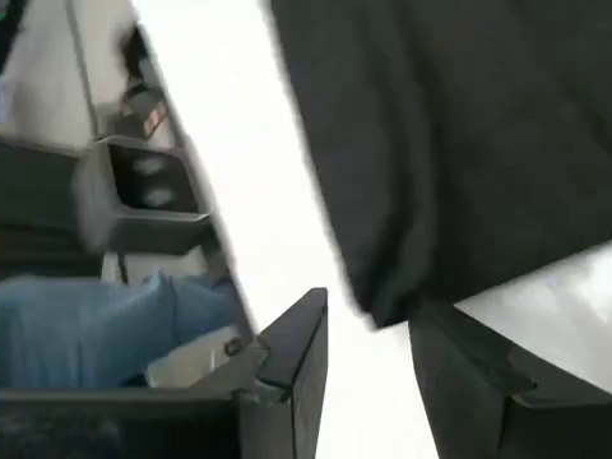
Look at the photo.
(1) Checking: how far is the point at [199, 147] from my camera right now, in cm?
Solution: ~25.6cm.
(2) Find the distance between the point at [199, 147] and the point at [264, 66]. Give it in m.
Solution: ~0.068m.
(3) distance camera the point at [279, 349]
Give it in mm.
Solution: ~69mm.
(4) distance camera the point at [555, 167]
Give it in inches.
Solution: ~4.5in.
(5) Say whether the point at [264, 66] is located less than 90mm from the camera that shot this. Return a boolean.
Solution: False
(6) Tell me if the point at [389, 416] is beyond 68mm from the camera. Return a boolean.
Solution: True
